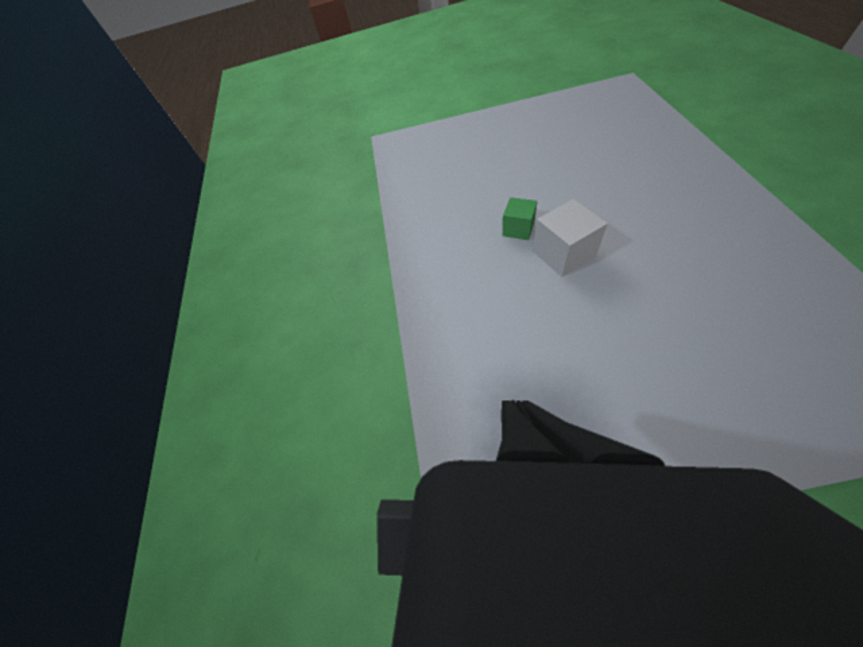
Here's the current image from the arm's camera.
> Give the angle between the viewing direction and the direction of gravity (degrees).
33
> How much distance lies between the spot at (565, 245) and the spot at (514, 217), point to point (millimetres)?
62
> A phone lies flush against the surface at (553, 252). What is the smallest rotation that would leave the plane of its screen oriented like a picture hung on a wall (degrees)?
0
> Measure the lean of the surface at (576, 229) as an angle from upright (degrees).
90
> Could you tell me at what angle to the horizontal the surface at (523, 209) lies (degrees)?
0
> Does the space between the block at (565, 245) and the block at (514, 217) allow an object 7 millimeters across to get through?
Yes
